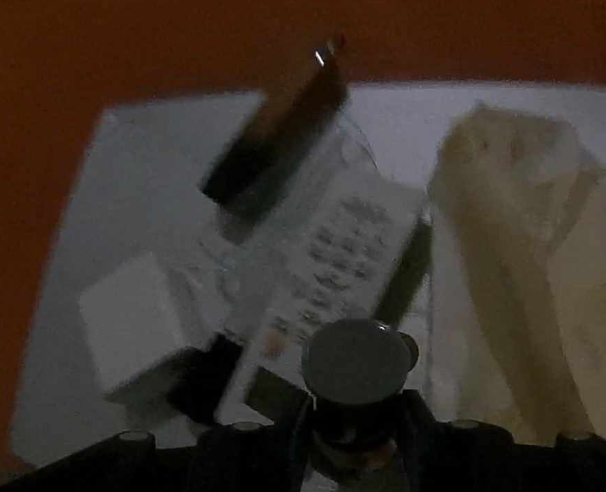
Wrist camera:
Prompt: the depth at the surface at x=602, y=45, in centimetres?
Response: Approximately 21.8 centimetres.

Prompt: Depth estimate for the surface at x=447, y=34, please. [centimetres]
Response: Approximately 25.6 centimetres.

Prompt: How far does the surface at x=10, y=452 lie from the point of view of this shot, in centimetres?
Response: Approximately 27.1 centimetres.

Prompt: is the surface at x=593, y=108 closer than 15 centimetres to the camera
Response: No.

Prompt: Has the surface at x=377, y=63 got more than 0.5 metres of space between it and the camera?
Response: No.

